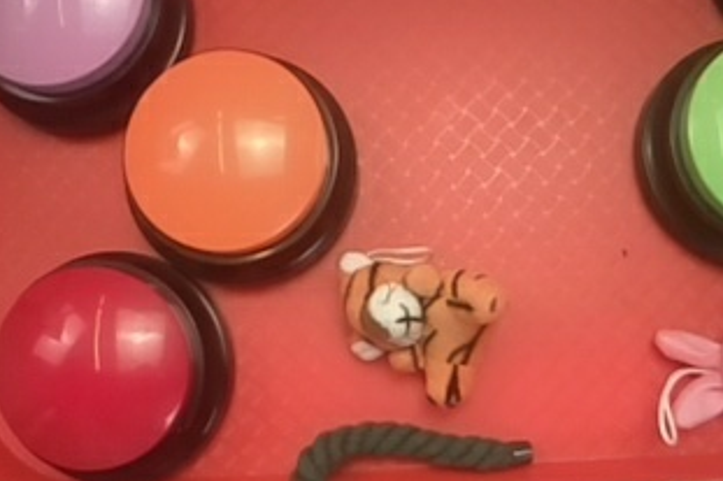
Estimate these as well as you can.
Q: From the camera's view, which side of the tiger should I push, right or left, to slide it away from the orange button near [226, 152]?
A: Left.
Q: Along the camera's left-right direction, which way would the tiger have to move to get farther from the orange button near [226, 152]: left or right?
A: Right.
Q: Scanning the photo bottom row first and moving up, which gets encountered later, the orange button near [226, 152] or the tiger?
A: The orange button.
